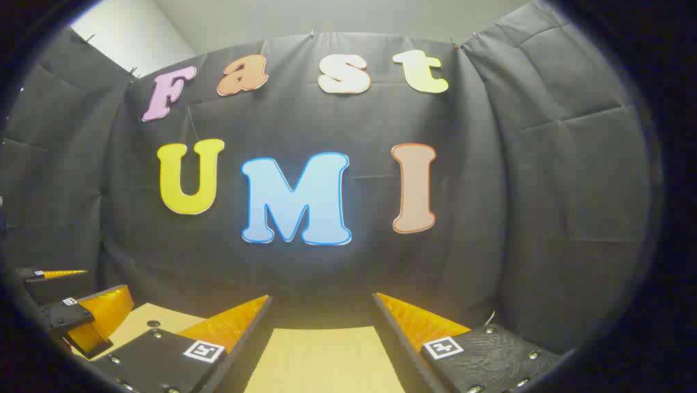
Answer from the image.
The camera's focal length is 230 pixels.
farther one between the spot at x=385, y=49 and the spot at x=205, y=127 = The spot at x=385, y=49.
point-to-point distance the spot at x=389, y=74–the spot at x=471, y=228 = 26.4 in.
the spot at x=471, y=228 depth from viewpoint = 25.7 in.
